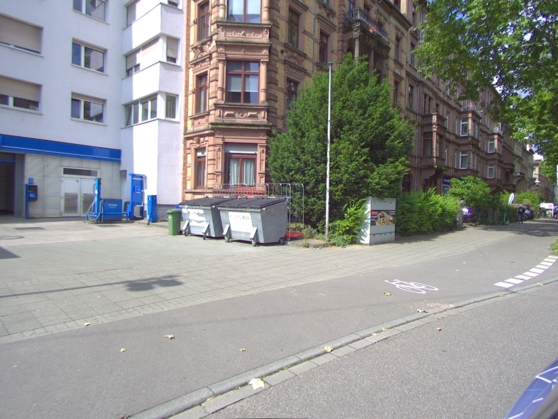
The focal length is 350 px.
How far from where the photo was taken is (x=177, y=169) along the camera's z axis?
59.4 ft

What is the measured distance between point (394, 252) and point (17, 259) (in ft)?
31.3

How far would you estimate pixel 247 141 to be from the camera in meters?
15.7

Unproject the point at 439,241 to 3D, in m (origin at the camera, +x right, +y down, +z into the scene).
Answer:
(6.20, 1.18, 13.59)

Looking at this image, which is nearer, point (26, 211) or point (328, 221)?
point (328, 221)

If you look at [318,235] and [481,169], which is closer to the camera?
[318,235]

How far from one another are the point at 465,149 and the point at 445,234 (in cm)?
3128

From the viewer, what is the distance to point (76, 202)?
61.3 ft

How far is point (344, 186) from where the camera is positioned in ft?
37.1

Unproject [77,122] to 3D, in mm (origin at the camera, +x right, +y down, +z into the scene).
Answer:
(-10963, -4564, 18436)

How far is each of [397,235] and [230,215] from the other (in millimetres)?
7302

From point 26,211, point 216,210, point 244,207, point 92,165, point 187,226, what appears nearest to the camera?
point 244,207

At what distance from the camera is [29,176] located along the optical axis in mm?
17074

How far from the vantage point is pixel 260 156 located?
15606 mm

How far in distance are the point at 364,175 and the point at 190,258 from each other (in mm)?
6639

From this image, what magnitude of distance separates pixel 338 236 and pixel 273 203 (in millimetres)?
2433

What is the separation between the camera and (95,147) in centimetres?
1924

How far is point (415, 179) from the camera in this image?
3142cm

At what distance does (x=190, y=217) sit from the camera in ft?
40.9

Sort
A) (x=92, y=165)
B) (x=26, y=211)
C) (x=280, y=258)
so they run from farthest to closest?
1. (x=92, y=165)
2. (x=26, y=211)
3. (x=280, y=258)

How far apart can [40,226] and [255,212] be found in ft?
33.8

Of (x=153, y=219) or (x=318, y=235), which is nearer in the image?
(x=318, y=235)

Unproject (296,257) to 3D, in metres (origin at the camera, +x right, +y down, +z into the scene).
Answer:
(0.45, 1.15, 8.65)
